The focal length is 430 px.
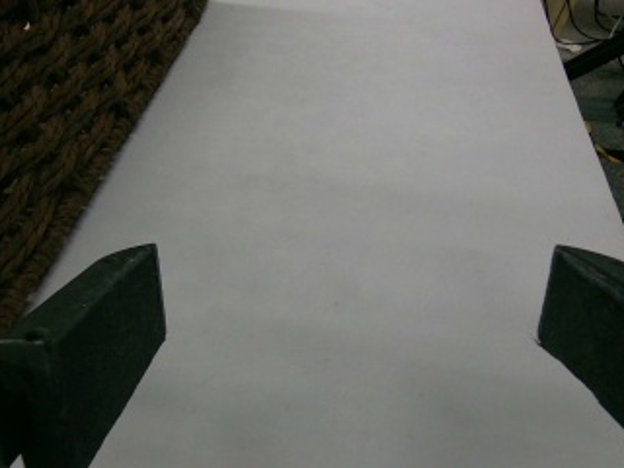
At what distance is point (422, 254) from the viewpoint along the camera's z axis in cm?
14.4

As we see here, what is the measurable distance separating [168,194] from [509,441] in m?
0.136

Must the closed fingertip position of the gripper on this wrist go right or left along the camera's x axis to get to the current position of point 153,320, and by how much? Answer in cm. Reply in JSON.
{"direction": "left", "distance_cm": 4.1}

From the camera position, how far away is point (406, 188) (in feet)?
0.532

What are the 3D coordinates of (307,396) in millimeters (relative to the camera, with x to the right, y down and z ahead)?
(-1, 44, 115)

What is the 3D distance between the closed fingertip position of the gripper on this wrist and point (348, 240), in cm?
3.5

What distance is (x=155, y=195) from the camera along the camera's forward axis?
0.523 feet

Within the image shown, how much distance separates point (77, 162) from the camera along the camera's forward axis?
14.7 cm

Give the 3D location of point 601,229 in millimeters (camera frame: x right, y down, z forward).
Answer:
(104, -2, 150)

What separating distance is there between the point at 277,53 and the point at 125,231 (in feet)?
0.413

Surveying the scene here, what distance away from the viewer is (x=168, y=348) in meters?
0.124

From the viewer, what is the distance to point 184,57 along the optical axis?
0.217 meters

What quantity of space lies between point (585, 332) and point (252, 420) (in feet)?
0.265

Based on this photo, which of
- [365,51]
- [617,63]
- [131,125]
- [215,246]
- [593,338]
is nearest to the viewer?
[593,338]

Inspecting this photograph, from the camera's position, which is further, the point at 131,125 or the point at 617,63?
the point at 617,63

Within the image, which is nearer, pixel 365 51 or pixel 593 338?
pixel 593 338

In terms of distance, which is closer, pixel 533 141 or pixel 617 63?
pixel 533 141

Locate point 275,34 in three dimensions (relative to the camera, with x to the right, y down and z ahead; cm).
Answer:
(-2.0, -10.9, 23.1)

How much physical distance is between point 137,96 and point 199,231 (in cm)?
7.5

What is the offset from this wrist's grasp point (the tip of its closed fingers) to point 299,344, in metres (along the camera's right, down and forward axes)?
(-0.013, 0.026, 0.012)

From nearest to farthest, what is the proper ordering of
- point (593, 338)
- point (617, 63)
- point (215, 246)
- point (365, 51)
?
point (593, 338) → point (215, 246) → point (365, 51) → point (617, 63)

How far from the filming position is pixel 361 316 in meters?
0.130

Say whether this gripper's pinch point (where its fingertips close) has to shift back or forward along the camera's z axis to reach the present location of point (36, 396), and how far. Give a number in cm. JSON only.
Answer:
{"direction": "back", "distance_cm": 5.7}

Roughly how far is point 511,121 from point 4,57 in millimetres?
186

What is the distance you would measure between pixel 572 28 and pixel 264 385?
1612 mm

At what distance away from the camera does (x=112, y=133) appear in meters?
0.165

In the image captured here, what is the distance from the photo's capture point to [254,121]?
0.186 metres
